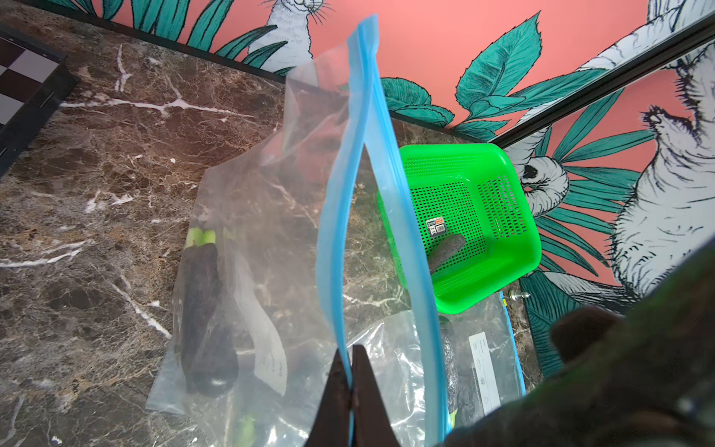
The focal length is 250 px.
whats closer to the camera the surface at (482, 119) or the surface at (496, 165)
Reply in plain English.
Between the surface at (482, 119) and the surface at (496, 165), the one more in the foreground is the surface at (496, 165).
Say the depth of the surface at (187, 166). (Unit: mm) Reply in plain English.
The surface at (187, 166) appears at a camera distance of 347 mm.
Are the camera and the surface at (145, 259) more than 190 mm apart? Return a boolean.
True
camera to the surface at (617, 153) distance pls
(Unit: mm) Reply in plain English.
The estimated depth of the surface at (617, 153) from the camera is 564 mm.
